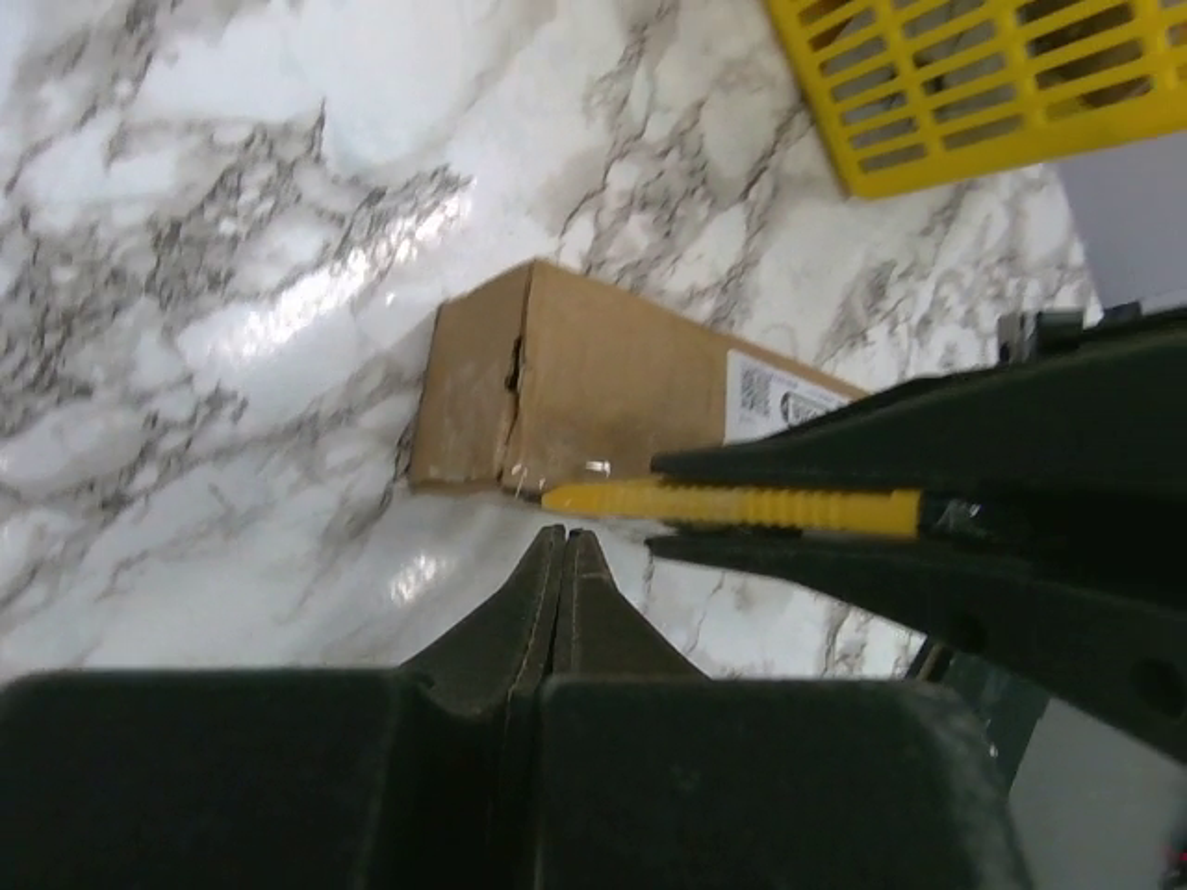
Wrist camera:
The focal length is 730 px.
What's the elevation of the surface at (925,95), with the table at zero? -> about 7.1 cm
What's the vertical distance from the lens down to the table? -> about 25.5 cm
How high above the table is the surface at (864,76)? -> about 4.4 cm
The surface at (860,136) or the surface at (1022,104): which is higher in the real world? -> the surface at (1022,104)
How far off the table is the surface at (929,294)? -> about 0.0 cm
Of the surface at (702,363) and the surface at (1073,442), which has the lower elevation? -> the surface at (702,363)
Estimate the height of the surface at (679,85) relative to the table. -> about 0.0 cm
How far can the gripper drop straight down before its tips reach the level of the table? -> about 13.1 cm
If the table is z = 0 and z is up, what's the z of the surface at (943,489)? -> about 18.7 cm
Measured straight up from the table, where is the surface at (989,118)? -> about 9.8 cm
